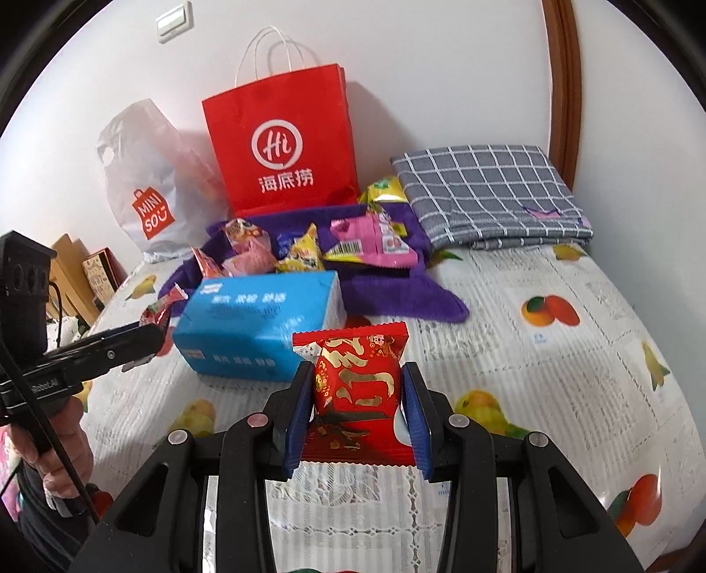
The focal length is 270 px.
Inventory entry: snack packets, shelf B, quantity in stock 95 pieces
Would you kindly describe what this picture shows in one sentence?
A black gripper holds a shiny red packet in front of a blue pack, assorted snacks on a purple cloth, a folded checked cloth, and two shopping bags.
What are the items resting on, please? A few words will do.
A white fruit-print cloth
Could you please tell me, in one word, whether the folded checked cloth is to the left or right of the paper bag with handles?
Right
How much depth separates the blue tissue pack near column 260, row 326 from the red paper bag near column 284, row 141 in cm? No need to be exact. Format: JSON
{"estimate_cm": 15}
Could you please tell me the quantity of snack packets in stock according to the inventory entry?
The inventory entry lists 95 pieces in stock.
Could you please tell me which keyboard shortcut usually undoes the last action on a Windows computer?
Ctrl + Z
